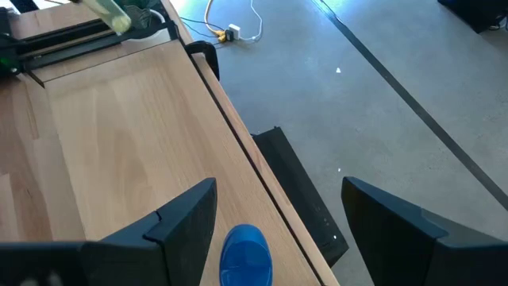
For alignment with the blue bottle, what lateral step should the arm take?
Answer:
left by 22mm
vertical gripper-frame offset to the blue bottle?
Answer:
down by 89mm
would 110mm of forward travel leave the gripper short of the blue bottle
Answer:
no
